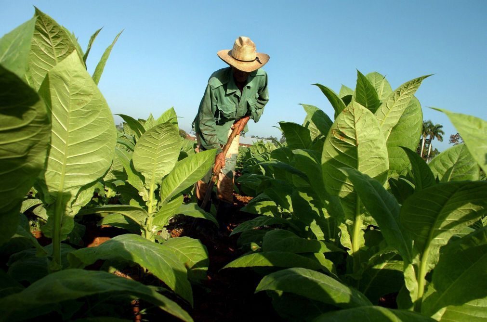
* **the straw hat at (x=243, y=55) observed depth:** 9.2 feet
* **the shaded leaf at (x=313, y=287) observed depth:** 3.9 feet
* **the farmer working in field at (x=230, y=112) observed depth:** 9.5 feet
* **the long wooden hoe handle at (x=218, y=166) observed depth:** 9.3 feet
